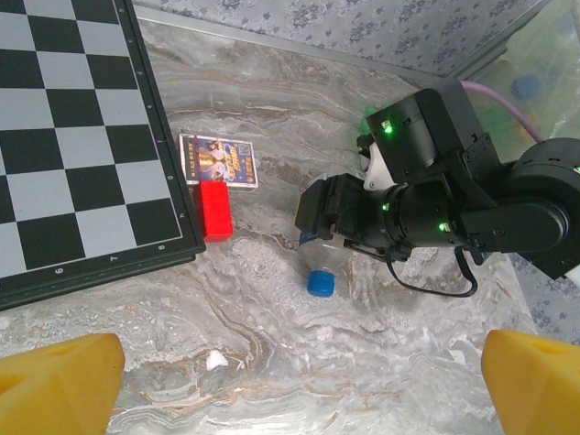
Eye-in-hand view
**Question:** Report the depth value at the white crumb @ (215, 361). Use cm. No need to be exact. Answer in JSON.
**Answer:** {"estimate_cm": 35}

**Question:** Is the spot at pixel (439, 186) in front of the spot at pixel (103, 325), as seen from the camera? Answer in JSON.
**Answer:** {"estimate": true}

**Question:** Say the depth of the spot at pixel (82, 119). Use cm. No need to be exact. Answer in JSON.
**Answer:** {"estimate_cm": 33}

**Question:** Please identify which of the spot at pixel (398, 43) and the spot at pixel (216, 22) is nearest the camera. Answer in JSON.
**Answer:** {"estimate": "spot at pixel (216, 22)"}

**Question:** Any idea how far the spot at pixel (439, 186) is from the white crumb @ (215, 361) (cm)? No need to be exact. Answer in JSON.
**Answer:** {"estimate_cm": 26}

